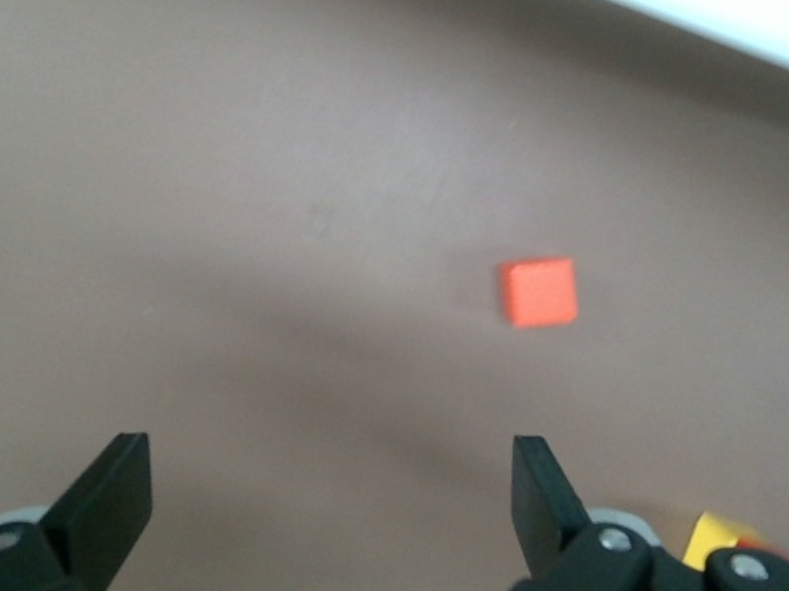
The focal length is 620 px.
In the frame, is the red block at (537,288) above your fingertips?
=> yes
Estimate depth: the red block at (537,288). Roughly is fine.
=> 51 centimeters
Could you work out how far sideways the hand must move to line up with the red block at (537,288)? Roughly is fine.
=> 15 centimeters to the right
